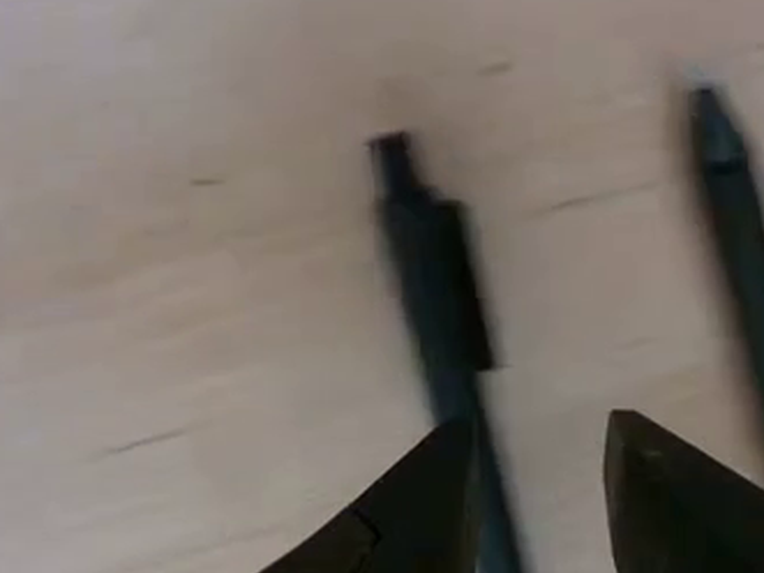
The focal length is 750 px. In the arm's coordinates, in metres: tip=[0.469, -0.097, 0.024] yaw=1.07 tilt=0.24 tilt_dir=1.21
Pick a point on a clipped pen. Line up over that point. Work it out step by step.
Clipped pen: at (446, 320)
Spot straight below the gripper: (484, 388)
Error right in the image ≈ -0.006 m
Error up in the image ≈ 0.014 m
Image right, in the arm's axes = (cos(yaw), sin(yaw)) = (cos(1.07), sin(1.07)) = (0.480, 0.877)
Image up, in the arm's axes = (-sin(yaw), cos(yaw)) = (-0.877, 0.480)
Move = error right × image right + error up × image up = -0.006 × (0.480, 0.877) + 0.014 × (-0.877, 0.480) = (-0.015, 0.001) m
Target = tip + move = (0.469, -0.097) + (-0.015, 0.001) = (0.454, -0.096) m
Length of the move = √((-0.015)² + 0.001²) = 0.015 m
Lined up already (within 0.02 m)? 0.015 < 0.02, so yes
